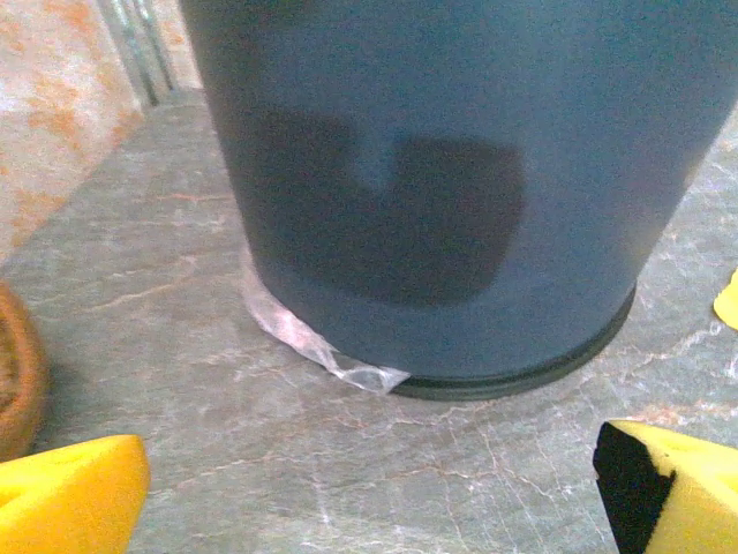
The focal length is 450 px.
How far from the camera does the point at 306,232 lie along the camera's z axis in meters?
0.16

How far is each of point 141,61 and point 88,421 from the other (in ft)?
1.18

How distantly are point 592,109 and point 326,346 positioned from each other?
0.14m

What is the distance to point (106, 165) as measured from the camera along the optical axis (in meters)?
0.37

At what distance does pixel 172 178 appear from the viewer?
348 millimetres

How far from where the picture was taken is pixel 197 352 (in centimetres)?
23.5

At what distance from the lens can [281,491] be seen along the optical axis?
186 millimetres

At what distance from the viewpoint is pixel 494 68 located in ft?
0.34

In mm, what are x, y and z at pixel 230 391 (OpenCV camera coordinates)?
(-65, 55, 219)

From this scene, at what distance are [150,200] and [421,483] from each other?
0.887ft

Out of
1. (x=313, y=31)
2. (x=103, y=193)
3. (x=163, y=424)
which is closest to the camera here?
(x=313, y=31)

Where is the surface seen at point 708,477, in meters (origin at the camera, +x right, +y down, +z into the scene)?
(0.053, 0.030, 0.068)

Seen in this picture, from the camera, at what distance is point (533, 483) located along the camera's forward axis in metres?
0.18

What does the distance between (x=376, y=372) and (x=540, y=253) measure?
9.2 centimetres

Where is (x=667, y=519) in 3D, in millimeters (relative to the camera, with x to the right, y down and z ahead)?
(50, 40, 74)

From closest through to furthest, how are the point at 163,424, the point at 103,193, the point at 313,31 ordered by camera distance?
the point at 313,31 < the point at 163,424 < the point at 103,193

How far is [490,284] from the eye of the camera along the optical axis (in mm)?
157

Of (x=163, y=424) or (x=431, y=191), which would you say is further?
(x=163, y=424)

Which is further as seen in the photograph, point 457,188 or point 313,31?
point 457,188

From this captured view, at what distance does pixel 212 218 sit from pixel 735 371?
309 millimetres

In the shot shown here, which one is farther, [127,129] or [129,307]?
[127,129]

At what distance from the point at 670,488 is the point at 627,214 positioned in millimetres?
99

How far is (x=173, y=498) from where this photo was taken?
186 millimetres
